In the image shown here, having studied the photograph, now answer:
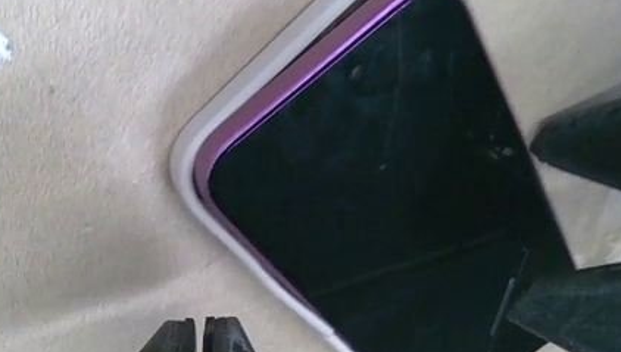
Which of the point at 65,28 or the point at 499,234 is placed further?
the point at 499,234

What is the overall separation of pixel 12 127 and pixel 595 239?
0.664 ft

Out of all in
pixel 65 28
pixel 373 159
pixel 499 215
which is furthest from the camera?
pixel 499 215

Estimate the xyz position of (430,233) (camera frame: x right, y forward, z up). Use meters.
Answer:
(0.031, 0.173, -0.016)

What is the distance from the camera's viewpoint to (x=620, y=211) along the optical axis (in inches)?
9.50

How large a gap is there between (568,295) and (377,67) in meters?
0.06

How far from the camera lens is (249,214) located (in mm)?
142

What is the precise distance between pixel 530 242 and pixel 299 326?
73 millimetres

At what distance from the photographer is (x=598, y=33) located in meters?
0.20

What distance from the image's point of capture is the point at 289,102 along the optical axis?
135 mm

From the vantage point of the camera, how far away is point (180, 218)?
15.5 cm

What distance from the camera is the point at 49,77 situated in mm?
129

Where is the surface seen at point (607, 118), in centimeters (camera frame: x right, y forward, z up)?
(8.4, 19.3, 1.6)

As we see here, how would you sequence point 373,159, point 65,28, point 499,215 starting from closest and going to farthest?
point 65,28
point 373,159
point 499,215

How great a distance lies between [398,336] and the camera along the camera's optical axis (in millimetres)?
188

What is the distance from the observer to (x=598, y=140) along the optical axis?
0.649 feet

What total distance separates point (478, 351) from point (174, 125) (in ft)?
0.42

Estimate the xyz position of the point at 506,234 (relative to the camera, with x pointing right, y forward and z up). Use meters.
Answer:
(0.056, 0.189, -0.017)

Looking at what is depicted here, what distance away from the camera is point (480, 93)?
0.522ft

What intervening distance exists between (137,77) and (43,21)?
0.02m

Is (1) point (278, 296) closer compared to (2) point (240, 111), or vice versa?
(2) point (240, 111)

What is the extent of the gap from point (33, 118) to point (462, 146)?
0.337 ft

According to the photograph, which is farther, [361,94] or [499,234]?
[499,234]
